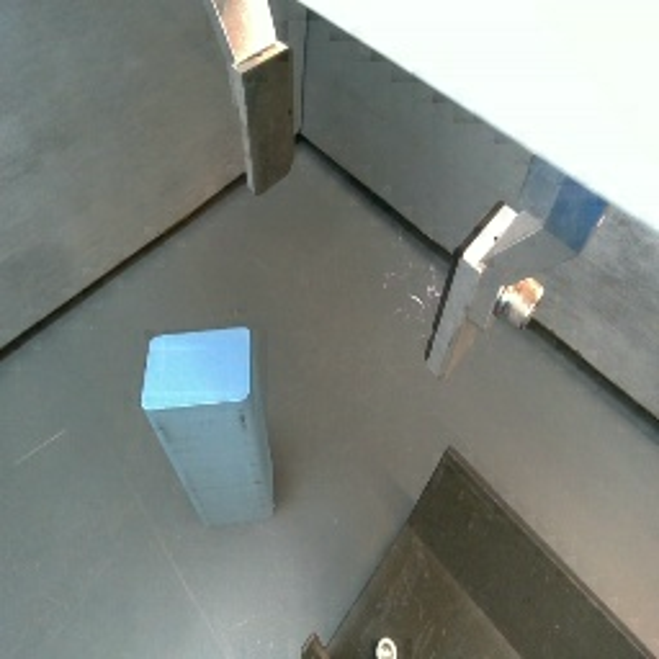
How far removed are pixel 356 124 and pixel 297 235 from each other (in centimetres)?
9.4

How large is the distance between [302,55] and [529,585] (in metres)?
0.36

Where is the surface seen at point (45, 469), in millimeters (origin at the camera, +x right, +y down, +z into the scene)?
(-168, 63, 242)

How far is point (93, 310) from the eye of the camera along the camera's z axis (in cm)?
29.9

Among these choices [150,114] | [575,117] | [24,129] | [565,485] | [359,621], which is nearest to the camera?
[575,117]

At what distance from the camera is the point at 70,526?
0.23 m

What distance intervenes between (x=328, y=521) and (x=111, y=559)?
11.9 centimetres

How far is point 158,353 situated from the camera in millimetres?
158

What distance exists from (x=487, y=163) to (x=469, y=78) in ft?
0.82

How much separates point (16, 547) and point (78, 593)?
44mm

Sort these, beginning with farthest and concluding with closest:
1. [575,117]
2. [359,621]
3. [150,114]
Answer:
[150,114], [359,621], [575,117]

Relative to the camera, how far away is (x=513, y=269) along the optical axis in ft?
0.33

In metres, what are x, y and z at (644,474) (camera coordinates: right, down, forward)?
(0.195, 0.065, 0.241)

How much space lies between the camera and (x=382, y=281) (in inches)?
12.34

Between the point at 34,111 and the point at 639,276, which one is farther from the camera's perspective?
the point at 34,111

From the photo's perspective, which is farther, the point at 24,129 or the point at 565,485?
the point at 24,129

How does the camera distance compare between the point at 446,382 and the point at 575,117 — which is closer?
the point at 575,117

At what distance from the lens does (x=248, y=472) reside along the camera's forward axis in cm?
18.7

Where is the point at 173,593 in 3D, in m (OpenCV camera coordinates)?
(-0.078, 0.103, 0.211)

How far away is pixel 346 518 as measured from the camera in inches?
9.01

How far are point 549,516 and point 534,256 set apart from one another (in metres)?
0.18

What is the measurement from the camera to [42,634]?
0.20 meters

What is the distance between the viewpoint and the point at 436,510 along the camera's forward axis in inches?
8.33
